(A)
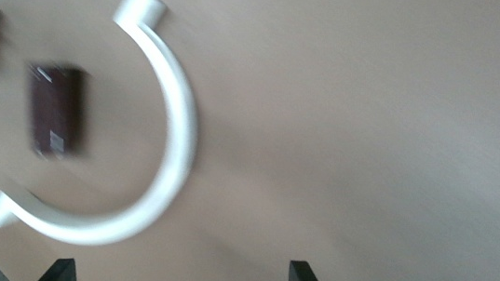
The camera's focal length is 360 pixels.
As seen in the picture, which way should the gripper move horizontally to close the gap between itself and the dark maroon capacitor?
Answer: left
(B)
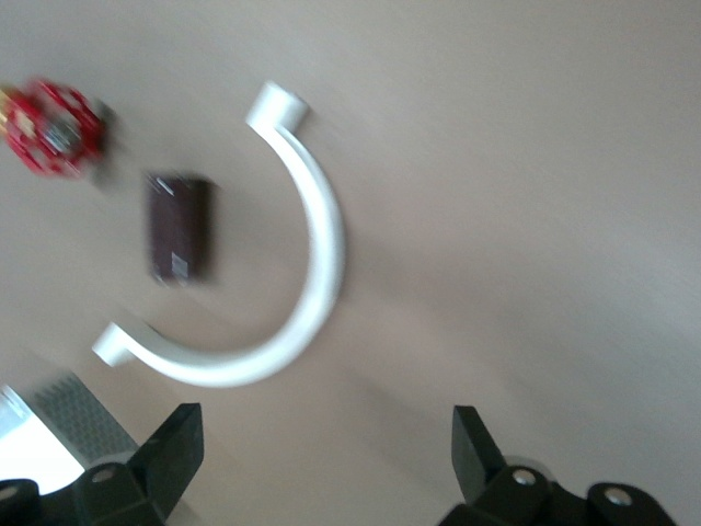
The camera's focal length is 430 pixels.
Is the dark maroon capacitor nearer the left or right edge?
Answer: left
